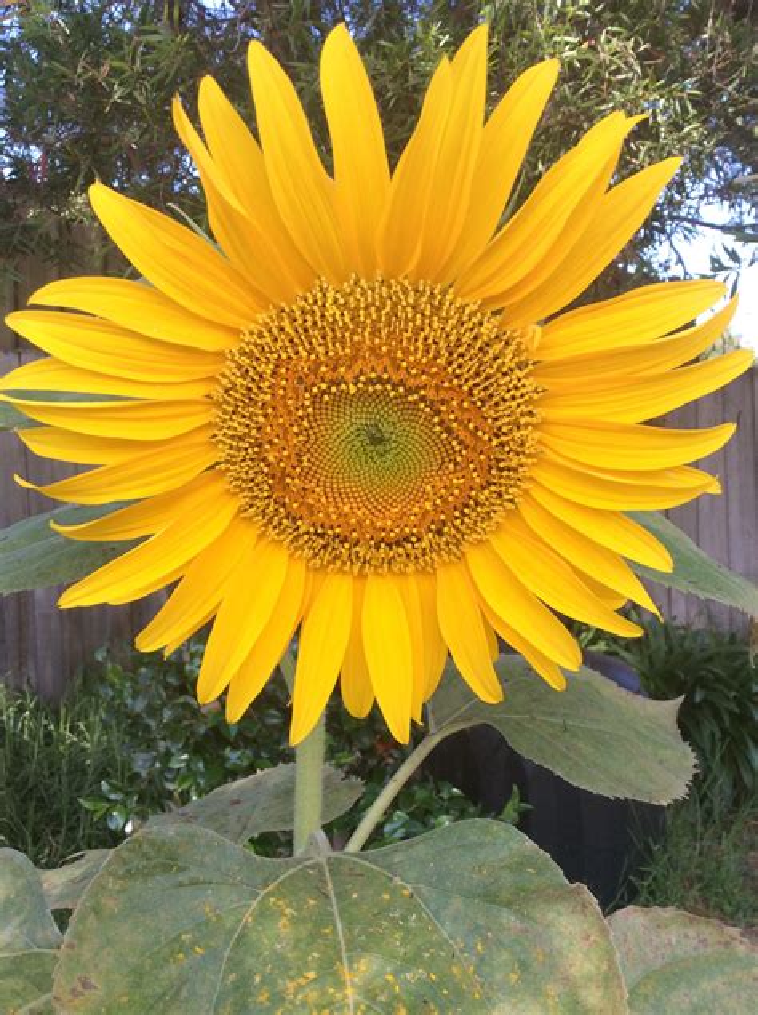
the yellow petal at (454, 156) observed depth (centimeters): 53.0
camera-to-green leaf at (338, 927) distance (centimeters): 49.8
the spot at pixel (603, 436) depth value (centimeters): 57.8
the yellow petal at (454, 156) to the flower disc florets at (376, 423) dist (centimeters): 13.1
